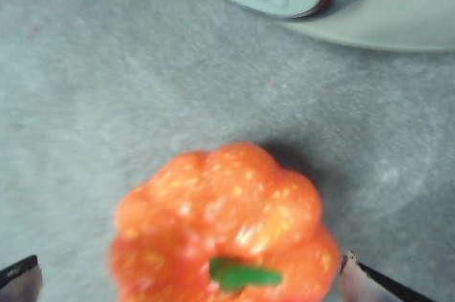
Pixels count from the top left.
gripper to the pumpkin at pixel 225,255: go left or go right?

right

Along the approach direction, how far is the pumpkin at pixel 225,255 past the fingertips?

0.008 meters

